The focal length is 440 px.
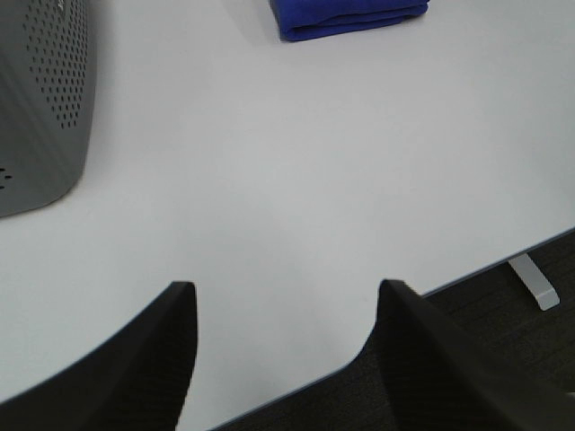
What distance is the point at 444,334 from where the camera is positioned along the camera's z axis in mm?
89

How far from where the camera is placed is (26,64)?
1.068ft

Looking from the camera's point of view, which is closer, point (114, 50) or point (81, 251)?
point (81, 251)

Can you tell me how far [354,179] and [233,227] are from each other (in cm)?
12.6

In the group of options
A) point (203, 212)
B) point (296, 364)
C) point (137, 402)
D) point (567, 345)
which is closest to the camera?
point (137, 402)

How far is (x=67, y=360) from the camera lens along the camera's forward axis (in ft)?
1.093

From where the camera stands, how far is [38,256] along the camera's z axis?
37.8 centimetres

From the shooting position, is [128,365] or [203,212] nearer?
[128,365]

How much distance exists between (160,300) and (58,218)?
0.341m

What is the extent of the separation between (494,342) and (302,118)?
948 mm

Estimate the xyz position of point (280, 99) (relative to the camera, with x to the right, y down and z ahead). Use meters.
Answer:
(-0.005, -0.105, 0.481)

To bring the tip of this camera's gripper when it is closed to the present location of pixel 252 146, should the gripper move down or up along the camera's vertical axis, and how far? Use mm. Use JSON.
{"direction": "up", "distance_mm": 81}

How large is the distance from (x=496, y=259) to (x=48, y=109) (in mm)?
395

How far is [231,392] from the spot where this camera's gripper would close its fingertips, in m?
0.236

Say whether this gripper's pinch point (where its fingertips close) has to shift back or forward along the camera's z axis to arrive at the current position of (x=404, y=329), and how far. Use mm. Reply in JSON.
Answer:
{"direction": "back", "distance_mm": 22}

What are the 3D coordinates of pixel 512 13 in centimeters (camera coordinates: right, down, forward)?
(28.7, -23.1, 56.7)

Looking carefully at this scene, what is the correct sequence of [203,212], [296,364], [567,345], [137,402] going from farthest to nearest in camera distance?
[567,345]
[203,212]
[296,364]
[137,402]

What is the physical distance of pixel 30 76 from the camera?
0.330m

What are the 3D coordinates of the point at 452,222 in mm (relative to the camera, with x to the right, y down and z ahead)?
(153, 24, 408)

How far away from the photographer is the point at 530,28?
55.3 cm

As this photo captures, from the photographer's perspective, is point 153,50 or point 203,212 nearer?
point 203,212

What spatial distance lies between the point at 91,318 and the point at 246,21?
38.2 cm

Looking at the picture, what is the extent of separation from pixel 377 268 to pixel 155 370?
1.031ft

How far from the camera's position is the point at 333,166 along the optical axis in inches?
17.17

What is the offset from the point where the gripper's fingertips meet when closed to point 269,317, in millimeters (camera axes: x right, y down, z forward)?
(-13, 66, 235)

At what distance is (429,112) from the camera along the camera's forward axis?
1.566 ft

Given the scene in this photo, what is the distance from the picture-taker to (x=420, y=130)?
1.521 feet
